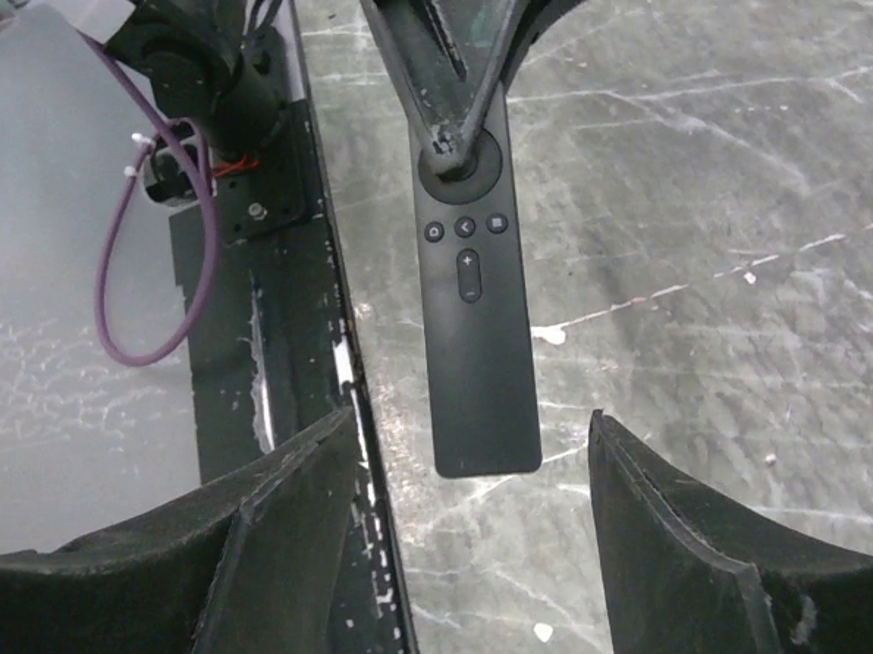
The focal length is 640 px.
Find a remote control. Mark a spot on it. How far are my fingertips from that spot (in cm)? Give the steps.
Where the fingertips would meet: pixel (469, 429), depth ≈ 14.9 cm
Remote control: pixel (476, 318), depth ≈ 23.1 cm
Forward = object depth - fingertip depth = 23.1 - 14.9 = 8.2 cm
Right of the fingertips ≈ -0.1 cm
Down from the fingertips ≈ -2.9 cm
Total distance = √(forward² + right² + down²) = √(8.2² + (-0.1)² + (-2.9)²) = 8.7 cm
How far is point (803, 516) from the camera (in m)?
0.35
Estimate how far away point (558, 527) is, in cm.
37.1
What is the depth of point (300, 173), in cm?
48.4
